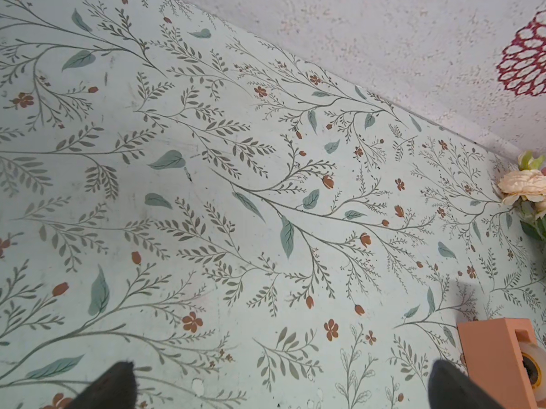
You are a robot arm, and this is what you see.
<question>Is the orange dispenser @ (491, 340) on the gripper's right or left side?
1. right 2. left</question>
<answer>1. right</answer>
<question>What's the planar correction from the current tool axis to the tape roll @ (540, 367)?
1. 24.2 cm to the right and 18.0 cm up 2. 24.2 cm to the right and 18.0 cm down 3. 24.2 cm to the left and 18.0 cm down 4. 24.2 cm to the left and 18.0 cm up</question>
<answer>2. 24.2 cm to the right and 18.0 cm down</answer>
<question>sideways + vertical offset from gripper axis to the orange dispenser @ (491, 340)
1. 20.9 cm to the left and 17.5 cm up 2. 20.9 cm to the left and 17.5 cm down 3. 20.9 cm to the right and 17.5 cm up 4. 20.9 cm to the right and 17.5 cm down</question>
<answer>4. 20.9 cm to the right and 17.5 cm down</answer>
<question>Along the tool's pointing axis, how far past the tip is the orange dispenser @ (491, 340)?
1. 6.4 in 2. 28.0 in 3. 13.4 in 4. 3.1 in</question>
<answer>1. 6.4 in</answer>
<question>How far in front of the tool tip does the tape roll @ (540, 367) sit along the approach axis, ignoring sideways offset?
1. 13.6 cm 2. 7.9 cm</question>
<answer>1. 13.6 cm</answer>
